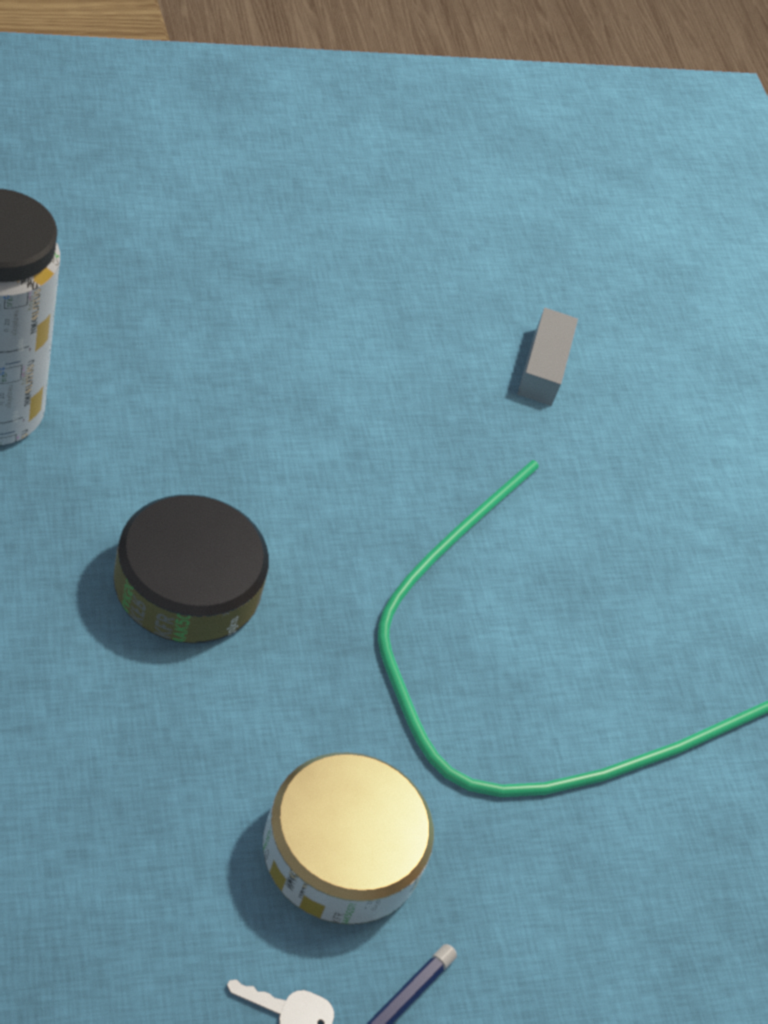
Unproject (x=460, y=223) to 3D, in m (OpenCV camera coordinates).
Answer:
(0.055, -0.206, 1.260)

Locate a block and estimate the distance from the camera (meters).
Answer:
(548, 356), 1.163 meters

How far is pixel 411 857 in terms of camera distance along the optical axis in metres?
0.894

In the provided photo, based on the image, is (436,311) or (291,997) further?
(436,311)

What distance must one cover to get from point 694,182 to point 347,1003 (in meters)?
0.732

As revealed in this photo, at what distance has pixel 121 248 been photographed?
117.1 centimetres

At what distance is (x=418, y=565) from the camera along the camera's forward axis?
3.444ft

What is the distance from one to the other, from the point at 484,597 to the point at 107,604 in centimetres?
22.4

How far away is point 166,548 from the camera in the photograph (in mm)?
982

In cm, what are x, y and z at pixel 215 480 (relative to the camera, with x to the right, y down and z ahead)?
(-10.2, -1.9, 106.5)

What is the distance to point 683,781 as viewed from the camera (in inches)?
39.44

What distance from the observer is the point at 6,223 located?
948 mm

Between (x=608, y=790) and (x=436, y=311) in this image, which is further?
(x=436, y=311)

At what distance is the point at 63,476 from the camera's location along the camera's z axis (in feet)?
3.419

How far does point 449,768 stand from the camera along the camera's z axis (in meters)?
0.965

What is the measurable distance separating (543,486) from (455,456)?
0.194ft

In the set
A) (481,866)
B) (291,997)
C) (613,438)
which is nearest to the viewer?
(291,997)

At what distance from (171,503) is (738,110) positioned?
66.4 cm
